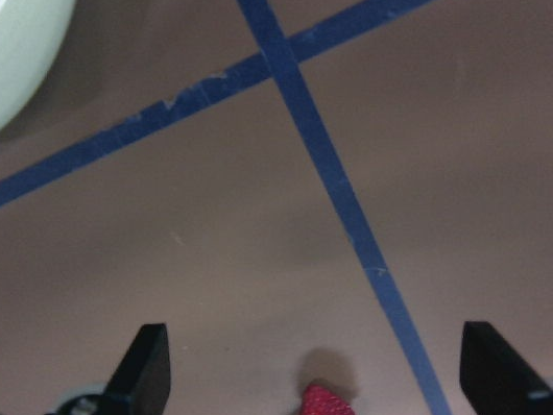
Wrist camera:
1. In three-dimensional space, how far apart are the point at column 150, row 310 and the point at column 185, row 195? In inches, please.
Just about 2.6 in.
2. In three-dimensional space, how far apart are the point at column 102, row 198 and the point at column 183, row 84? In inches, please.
Just about 2.5 in.
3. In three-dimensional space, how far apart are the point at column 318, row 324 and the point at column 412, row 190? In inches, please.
Just about 3.1 in.
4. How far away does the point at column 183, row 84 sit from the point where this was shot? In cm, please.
Maybe 18.2 cm.
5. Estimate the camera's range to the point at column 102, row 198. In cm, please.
Around 20.7 cm.
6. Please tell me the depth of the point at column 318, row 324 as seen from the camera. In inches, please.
Roughly 9.0 in.
